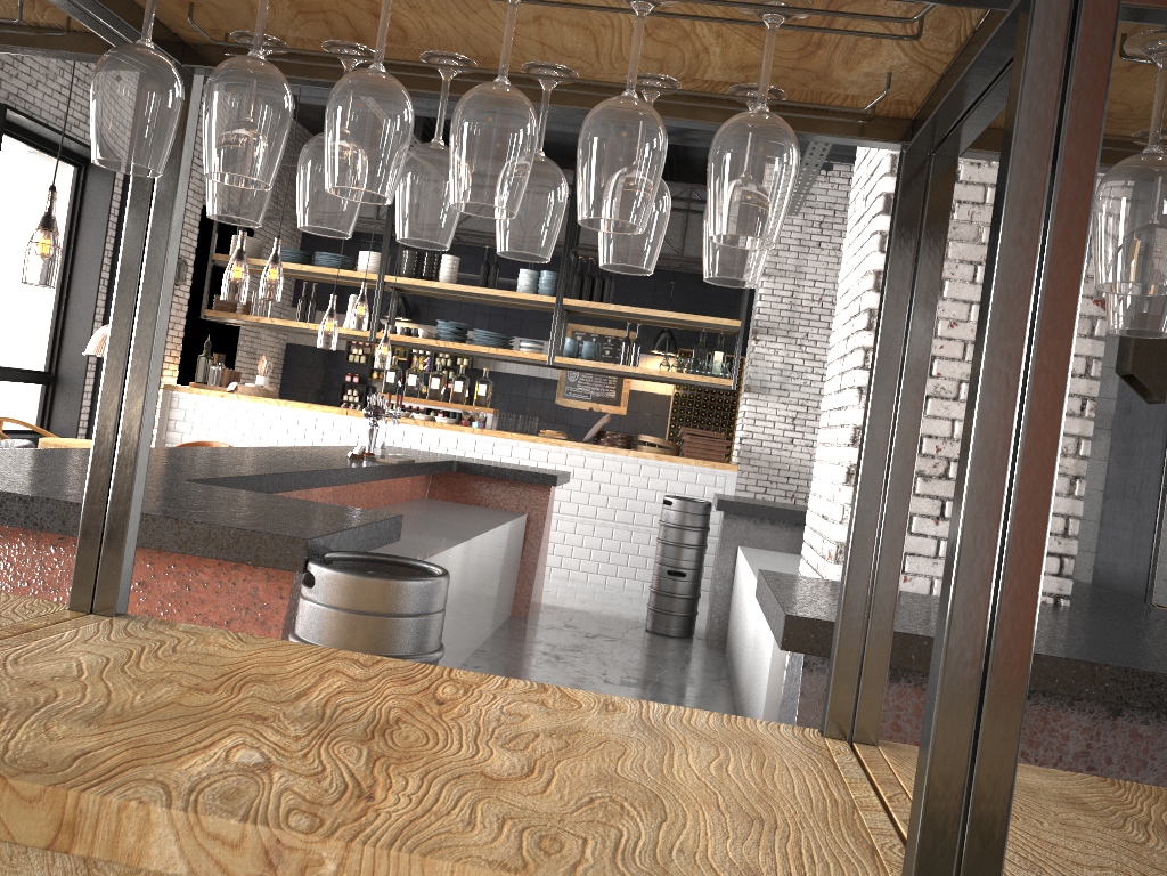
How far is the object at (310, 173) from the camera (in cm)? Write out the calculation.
Edges: (342, 40), (323, 236)
Physical size ≈ 28.6 cm
Size in the image = √((342 − 323)² + (236 − 40)²) = 197 px
Focal length ≈ 1010 px
Depth = focal length × physical size / size in the image = 1010 × 28.6 / 197 = 146.6 cm
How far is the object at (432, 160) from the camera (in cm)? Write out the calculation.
Edges: (444, 51), (423, 249)
Physical size ≈ 28.7 cm
Size in the image = √((444 − 423)² + (249 − 51)²) = 199 px
Depth = focal length × physical size / size in the image = 1010 × 28.7 / 199 = 145.7 cm
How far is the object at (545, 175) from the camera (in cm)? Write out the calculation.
Edges: (554, 62), (523, 262)
Physical size ≈ 28.7 cm
Size in the image = √((554 − 523)² + (262 − 62)²) = 202 px
Depth = focal length × physical size / size in the image = 1010 × 28.7 / 202 = 143.5 cm
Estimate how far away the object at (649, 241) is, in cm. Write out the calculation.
Edges: (671, 76), (621, 274)
Physical size ≈ 28.7 cm
Size in the image = √((671 − 621)² + (274 − 76)²) = 204 px
Depth = focal length × physical size / size in the image = 1010 × 28.7 / 204 = 142.1 cm
